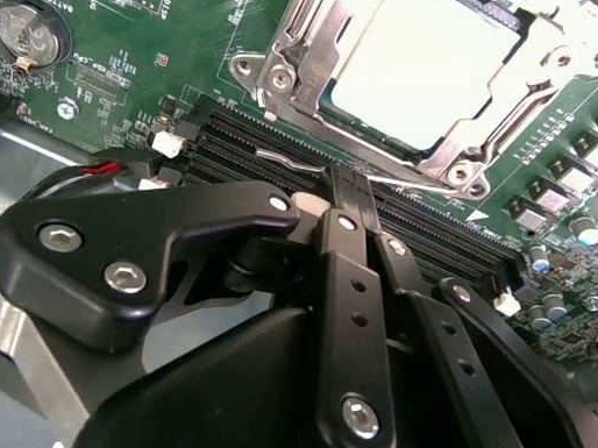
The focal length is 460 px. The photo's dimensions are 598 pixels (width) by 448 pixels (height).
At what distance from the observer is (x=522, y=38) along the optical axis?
128 mm

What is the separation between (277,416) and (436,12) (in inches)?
4.39

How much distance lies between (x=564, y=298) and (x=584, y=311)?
0.043 ft

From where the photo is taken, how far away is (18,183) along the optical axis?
0.161 meters

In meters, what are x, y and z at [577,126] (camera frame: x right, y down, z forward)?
(0.092, -0.032, 0.149)

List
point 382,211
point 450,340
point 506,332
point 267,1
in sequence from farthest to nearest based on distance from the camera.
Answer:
point 382,211
point 267,1
point 506,332
point 450,340

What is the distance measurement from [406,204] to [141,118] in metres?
0.104

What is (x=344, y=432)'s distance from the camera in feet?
0.204

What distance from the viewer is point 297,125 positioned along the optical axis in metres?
0.160

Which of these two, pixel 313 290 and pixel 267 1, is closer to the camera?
pixel 313 290

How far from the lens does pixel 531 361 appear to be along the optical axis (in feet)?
0.340

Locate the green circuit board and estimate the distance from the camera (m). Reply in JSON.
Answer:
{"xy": [163, 14], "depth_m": 0.143}

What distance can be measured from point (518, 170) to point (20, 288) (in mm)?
155

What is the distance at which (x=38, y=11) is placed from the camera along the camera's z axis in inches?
5.63

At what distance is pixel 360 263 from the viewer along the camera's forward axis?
0.355 ft

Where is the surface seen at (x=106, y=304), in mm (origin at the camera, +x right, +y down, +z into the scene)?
(-28, 12, 68)

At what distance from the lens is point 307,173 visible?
17.1cm

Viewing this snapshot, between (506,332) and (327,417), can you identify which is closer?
(327,417)
